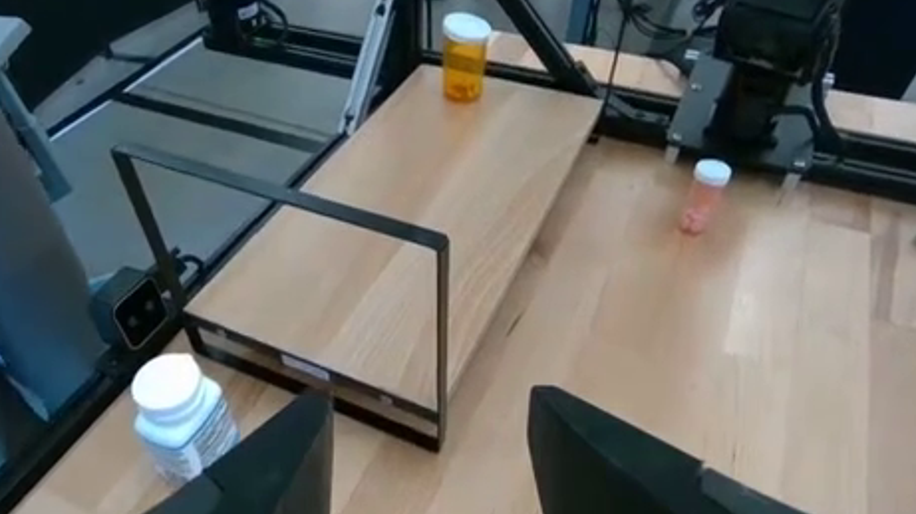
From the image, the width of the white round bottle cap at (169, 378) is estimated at 38 mm.
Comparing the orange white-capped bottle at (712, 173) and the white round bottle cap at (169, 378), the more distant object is the orange white-capped bottle.
